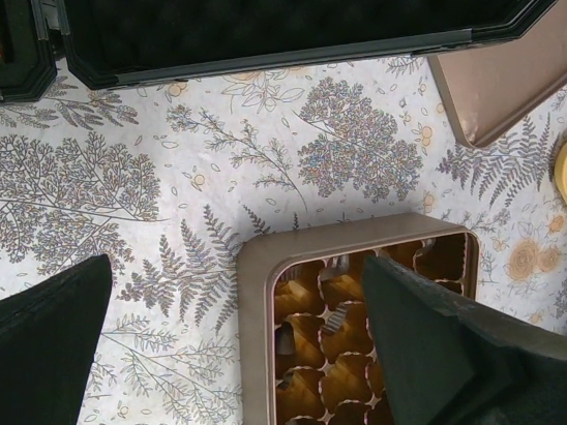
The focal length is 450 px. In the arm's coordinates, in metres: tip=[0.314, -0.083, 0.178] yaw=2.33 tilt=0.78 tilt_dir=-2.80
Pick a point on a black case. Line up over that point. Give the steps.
Black case: at (163, 20)
Where the gripper would land: (147, 198)
Gap right in the image ≈ -0.002 m
Gap up in the image ≈ 0.100 m
Image right, in the arm's axes = (cos(yaw), sin(yaw)) = (cos(2.33), sin(2.33)) = (-0.688, 0.725)
Image up, in the arm's axes = (-sin(yaw), cos(yaw)) = (-0.725, -0.688)
Move = gap right · image right + gap up · image up = -0.002 · (-0.688, 0.725) + 0.100 · (-0.725, -0.688) = (-0.071, -0.070) m
New position = tip + move = (0.314, -0.083) + (-0.071, -0.070) = (0.243, -0.153) m
Distance to move = √((-0.071)² + (-0.070)²) = 0.100 m
Lined up to begin with (within 0.02 m)? 0.100 ≥ 0.02, so no
